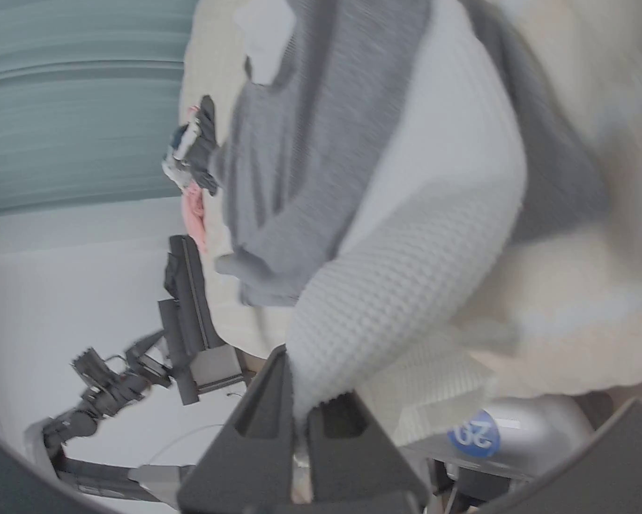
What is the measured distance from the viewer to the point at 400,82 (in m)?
0.130

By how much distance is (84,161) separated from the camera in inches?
50.16

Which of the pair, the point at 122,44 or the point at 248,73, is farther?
the point at 122,44

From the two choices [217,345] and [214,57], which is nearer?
[214,57]

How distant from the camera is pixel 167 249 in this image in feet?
7.439

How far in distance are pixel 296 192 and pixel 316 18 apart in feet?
0.573

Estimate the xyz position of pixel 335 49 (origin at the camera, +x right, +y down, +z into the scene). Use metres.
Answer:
(0.016, -0.168, 0.155)

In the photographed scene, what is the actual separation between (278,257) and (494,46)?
317 mm

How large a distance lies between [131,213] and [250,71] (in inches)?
100.93

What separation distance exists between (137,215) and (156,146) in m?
0.896

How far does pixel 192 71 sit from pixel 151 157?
1261 mm

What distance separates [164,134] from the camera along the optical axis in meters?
1.510

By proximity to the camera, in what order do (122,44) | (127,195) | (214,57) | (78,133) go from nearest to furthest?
1. (214,57)
2. (122,44)
3. (78,133)
4. (127,195)

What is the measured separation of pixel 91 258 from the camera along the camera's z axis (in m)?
1.776

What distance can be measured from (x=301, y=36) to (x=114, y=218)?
8.910 feet

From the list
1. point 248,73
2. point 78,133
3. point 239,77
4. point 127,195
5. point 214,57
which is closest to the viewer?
point 248,73

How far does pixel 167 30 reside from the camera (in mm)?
819

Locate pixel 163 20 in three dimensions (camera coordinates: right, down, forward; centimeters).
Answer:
(-83.8, -125.5, 75.4)

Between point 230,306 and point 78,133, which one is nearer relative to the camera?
point 230,306

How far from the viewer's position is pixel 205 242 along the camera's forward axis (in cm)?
89.3

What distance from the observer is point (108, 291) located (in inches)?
73.37

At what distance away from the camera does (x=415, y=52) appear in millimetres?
113

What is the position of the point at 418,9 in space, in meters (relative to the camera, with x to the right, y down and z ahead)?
(0.064, -0.143, 0.095)
